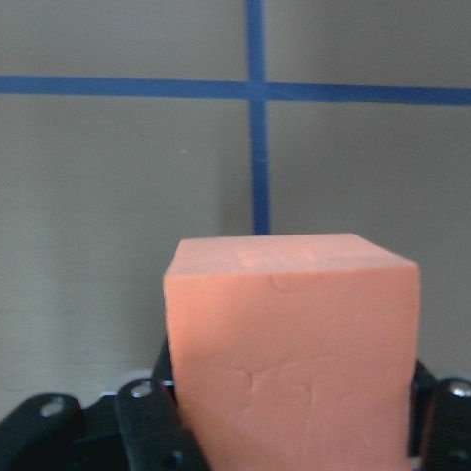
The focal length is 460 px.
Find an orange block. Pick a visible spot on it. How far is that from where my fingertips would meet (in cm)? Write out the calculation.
Where the fingertips would meet: pixel (279, 345), depth ≈ 15.9 cm
Orange block: pixel (291, 328), depth ≈ 11.0 cm
Forward = object depth − fingertip depth = 11.0 − 15.9 = -4.9 cm
Right of the fingertips ≈ -0.1 cm
Down from the fingertips ≈ -1.6 cm
Distance = √(forward² + right² + down²) = √((-4.9)² + (-0.1)² + (-1.6)²) = 5.2 cm
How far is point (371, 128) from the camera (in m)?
0.268
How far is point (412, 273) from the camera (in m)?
0.110
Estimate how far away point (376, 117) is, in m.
0.268
